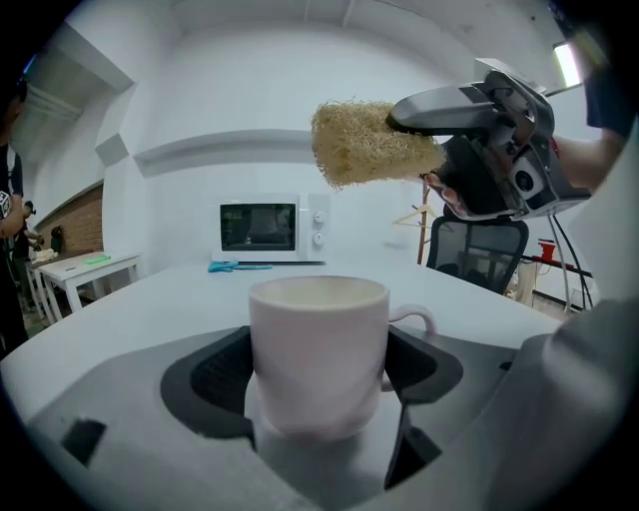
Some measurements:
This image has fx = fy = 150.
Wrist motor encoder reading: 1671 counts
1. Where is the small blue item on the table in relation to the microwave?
The blue item is on the table just in front of the microwave.
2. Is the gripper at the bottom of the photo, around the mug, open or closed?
The gripper is open, with its jaws apart on either side of the mug.
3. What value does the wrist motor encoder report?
1671 counts
4. Looking at this photo, what's the depth of the scrubber @ <369, 146>, in mm? Return JSON.
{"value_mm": 76}
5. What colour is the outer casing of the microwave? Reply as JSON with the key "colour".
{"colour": "white"}
6. From the camera, how far is pixel <389, 255>, in mm? Return JSON.
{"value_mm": 1121}
7. Pick the nearer of the cup @ <318, 349> and pixel <250, 218>. Return JSON.
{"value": "cup @ <318, 349>"}
